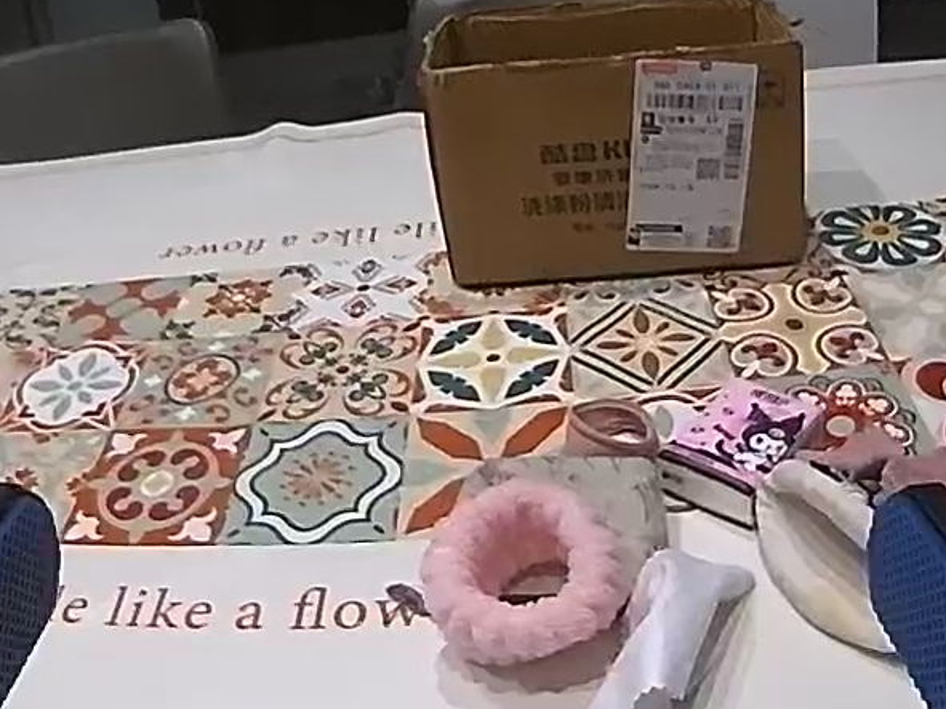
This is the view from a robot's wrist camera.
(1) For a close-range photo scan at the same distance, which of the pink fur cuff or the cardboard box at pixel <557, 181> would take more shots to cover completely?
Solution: the cardboard box
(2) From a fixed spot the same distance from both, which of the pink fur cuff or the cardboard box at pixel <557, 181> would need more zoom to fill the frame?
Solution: the pink fur cuff
